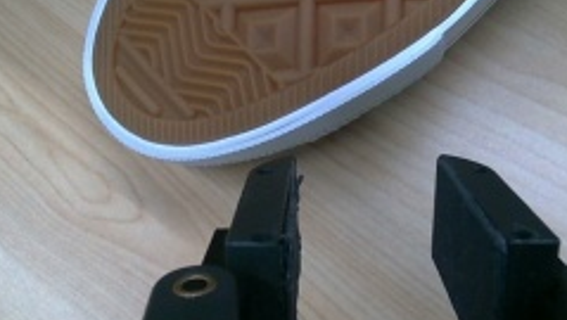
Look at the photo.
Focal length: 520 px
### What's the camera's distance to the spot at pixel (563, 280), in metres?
Close to 0.067m.

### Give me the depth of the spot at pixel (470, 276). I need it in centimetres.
It's about 8.1cm away.

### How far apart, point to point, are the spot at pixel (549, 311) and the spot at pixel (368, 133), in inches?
About 4.6in apart.

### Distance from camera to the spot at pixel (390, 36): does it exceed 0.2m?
No

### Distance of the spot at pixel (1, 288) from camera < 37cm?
Yes

